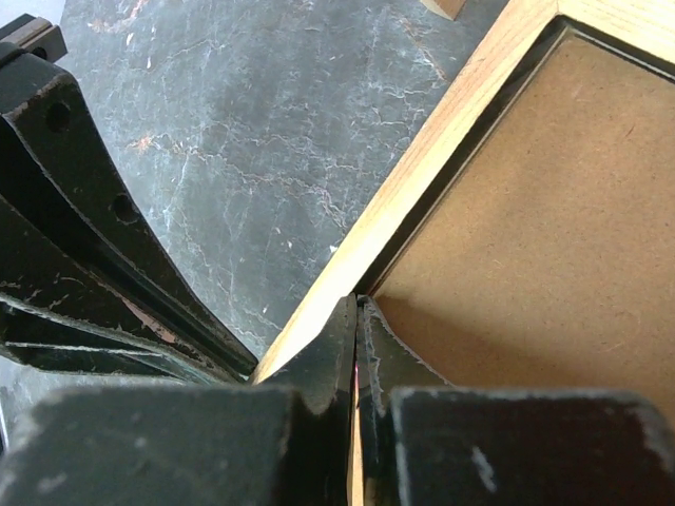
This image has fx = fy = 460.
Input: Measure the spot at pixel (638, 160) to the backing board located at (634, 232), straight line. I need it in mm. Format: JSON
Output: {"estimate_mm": 17}
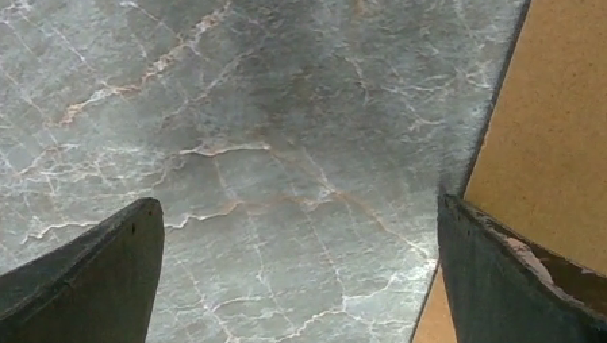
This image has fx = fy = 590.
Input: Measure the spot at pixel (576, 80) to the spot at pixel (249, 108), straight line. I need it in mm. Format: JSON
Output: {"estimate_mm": 76}
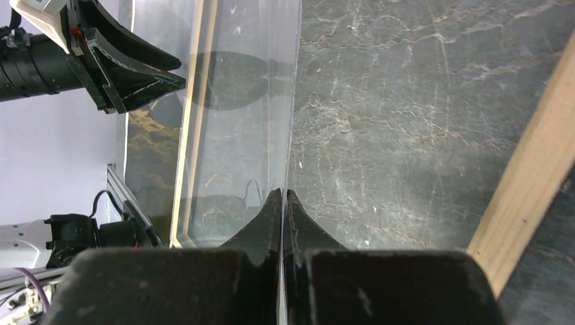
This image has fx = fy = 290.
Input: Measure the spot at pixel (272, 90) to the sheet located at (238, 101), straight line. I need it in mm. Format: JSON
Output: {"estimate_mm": 54}
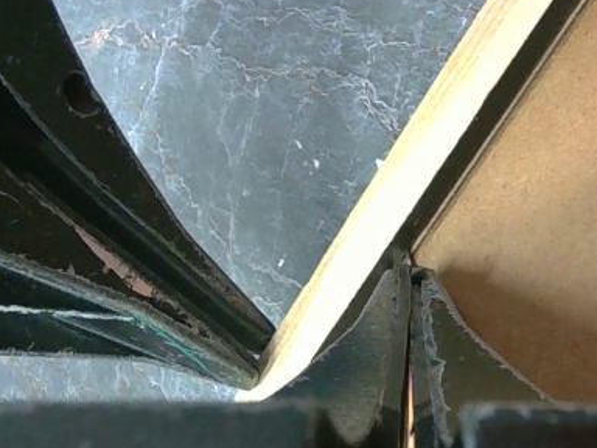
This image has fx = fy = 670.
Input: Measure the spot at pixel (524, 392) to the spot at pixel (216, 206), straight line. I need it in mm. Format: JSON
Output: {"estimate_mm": 173}
